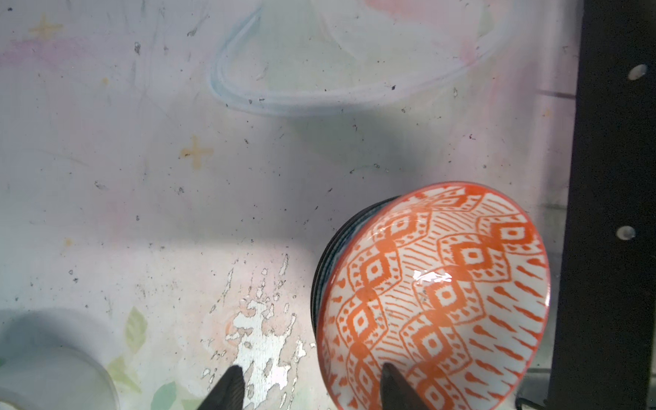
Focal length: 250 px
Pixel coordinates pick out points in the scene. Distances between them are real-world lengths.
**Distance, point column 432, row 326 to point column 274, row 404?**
134 millimeters

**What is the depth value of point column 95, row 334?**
168 millimeters

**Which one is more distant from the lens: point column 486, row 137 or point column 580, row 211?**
point column 486, row 137

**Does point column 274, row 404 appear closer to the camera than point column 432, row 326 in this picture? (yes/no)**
no

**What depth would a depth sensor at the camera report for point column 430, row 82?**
228 millimeters

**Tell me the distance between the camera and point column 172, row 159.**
190 millimeters

